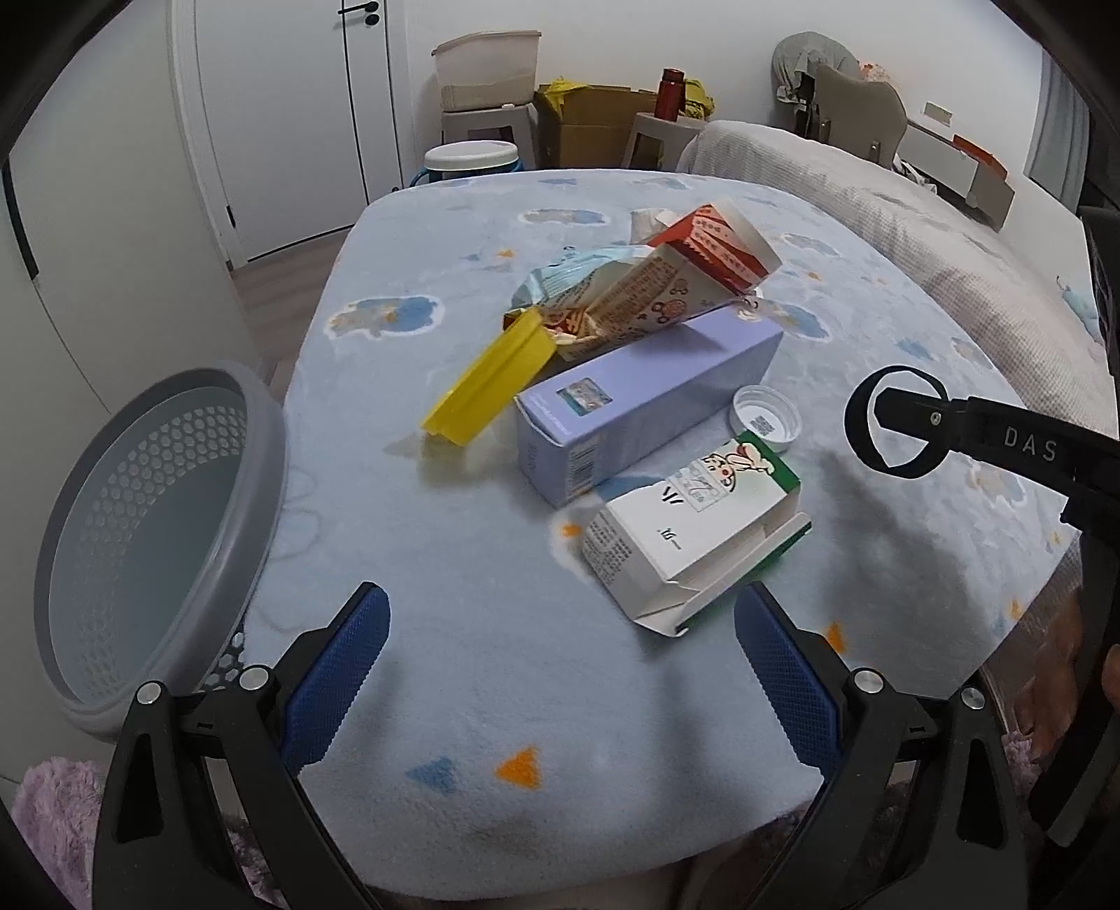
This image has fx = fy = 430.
Q1. is the yellow round plastic lid seen at (x=488, y=386) left or right of the white plastic bottle cap seen at (x=765, y=417) in this picture?
A) right
B) left
A1. B

Q2. To place the white plastic bottle cap seen at (x=765, y=417) at the box among crumpled wrappers seen at (x=682, y=276), would a person move it down or up in the picture?
A) down
B) up
A2. B

Q3. In this image, would the yellow round plastic lid seen at (x=488, y=386) be right or left of the white-and-green milk carton seen at (x=693, y=531)?
A) right
B) left
A3. B

Q4. As the image shows it, is the box among crumpled wrappers seen at (x=682, y=276) left or right of the yellow round plastic lid seen at (x=488, y=386)?
A) left
B) right
A4. B

Q5. The long lavender cardboard box seen at (x=651, y=400) needs to end up where the box among crumpled wrappers seen at (x=682, y=276) is; how far left/right, up/down and forward/back should it go by the camera's axes?
A) 1.4 cm right, then 5.1 cm down, then 0.8 cm back
B) 1.4 cm right, then 5.1 cm up, then 0.8 cm back
A5. B

Q6. Using the white-and-green milk carton seen at (x=693, y=531) as the baseline, is the white plastic bottle cap seen at (x=765, y=417) farther from the camera or closer to it?
A) closer
B) farther
A6. B

